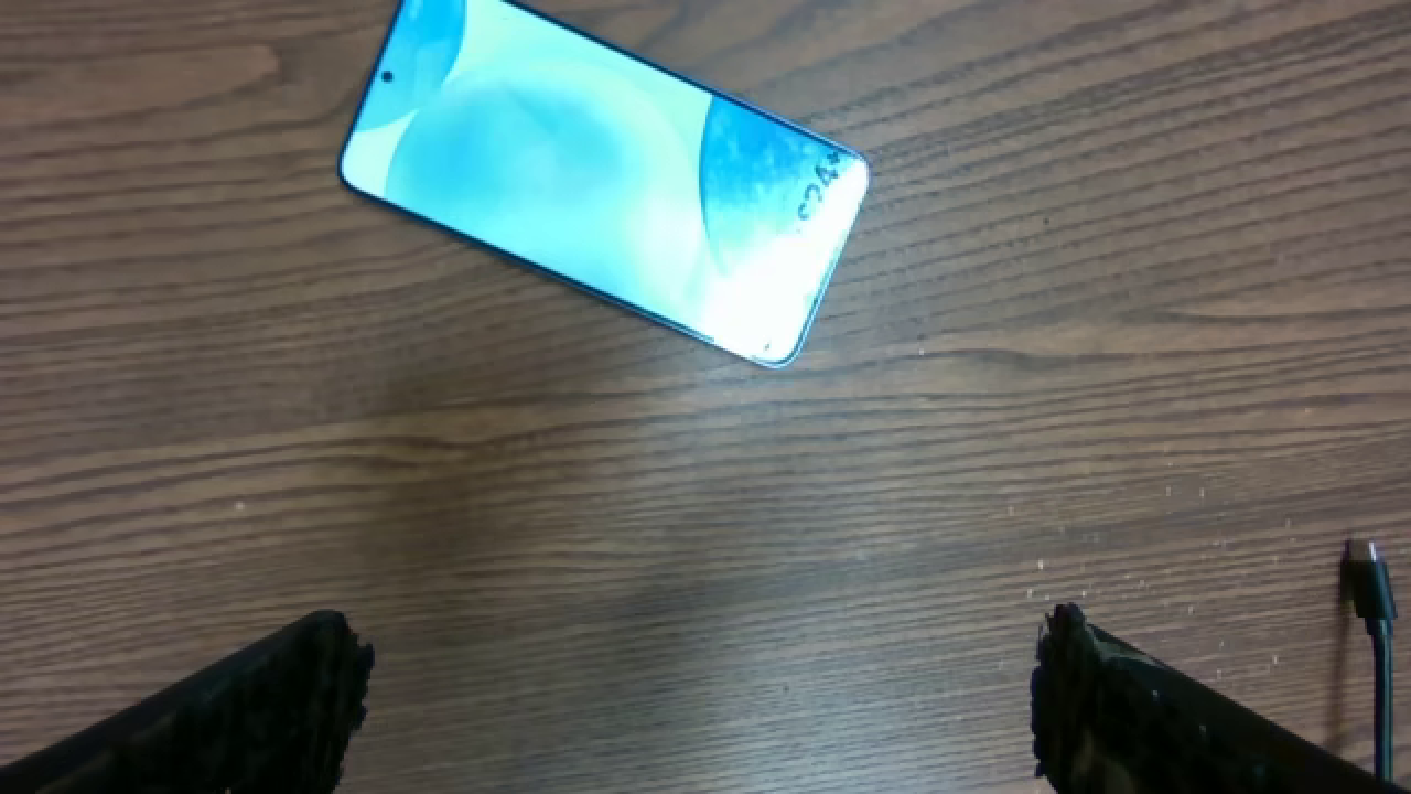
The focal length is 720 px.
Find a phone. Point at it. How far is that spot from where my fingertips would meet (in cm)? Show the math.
Where the fingertips would meet: pixel (700, 651), depth ≈ 9.5 cm
Phone: pixel (677, 201), depth ≈ 22.9 cm
Forward = object depth − fingertip depth = 22.9 − 9.5 = 13.4 cm
Right of the fingertips ≈ -0.9 cm
Down from the fingertips ≈ -9.6 cm
Distance = √(forward² + right² + down²) = √(13.4² + (-0.9)² + (-9.6)²) = 16.5 cm
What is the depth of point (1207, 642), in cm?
25.9
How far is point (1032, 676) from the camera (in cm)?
25.5
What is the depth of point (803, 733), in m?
0.251
